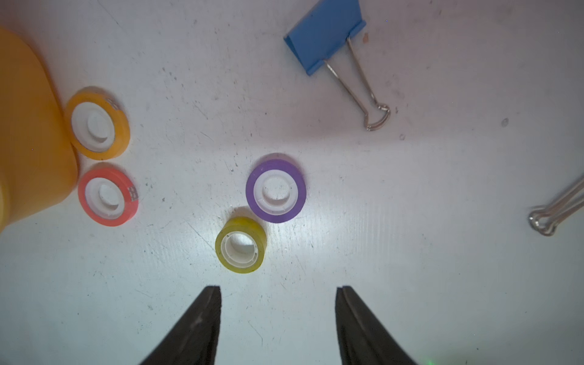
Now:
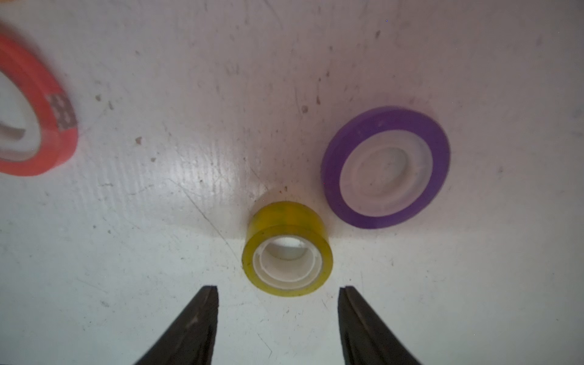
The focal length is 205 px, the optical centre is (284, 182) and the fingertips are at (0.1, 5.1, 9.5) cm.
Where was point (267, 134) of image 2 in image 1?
[218, 184]
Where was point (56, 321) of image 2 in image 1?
[122, 327]
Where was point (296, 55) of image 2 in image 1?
[221, 150]
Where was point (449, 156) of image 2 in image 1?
[305, 176]
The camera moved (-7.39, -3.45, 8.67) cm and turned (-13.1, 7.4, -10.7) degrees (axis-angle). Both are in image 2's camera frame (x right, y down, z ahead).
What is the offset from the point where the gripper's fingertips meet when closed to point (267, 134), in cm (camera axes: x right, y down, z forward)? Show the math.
In image 1: (218, 184)
Lens distortion: small
Without the rotation = (218, 184) rotated by (13.1, -7.4, 10.7) degrees = (190, 119)
Parallax in x = 190 - 267 = -77 px
Pixels from centre = 190 - 284 = -94 px
Depth = (focal length · move right - pixels from centre · move ahead) / parallax = (205 · (-7.39) - (-94) · 8.67) / (-77) = (-1514.95 - (-814.98)) / (-77) = -699.97 / (-77) = 9.1 cm
Right of the camera = (x - centre x) · depth / focal length = (267 - 284) · 9.1 / 205 = -0.8 cm
Down from the camera = (y - centre y) · depth / focal length = (134 - 182) · 9.1 / 205 = -2.1 cm
From the fingertips = (right, down, depth) - fingertips = (-0.8, -2.1, 9.1) - (0.1, 5.1, 9.5) = (-0.9, -7.2, -0.4) cm
Is that point where the fingertips would close? no
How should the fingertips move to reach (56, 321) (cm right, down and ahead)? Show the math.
In image 1: (122, 327)
Lens distortion: small
Without the rotation = (122, 327) rotated by (13.1, -7.4, 10.7) degrees = (76, 245)
Parallax in y = 245 - 321 = -76 px
Pixels from centre = 245 - 182 = 63 px
Depth = (focal length · move down - pixels from centre · move ahead) / parallax = (205 · (-3.45) - 63 · 8.67) / (-76) = (-707.25 - 546.21) / (-76) = -1253.46 / (-76) = 16.5 cm
Right of the camera ≈ -18.5 cm
Down from the camera ≈ 10.5 cm
From the fingertips = (right, down, depth) - fingertips = (-18.5, 10.5, 16.5) - (0.1, 5.1, 9.5) = (-18.6, 5.4, 7.0) cm
Is that point where the fingertips would close? no
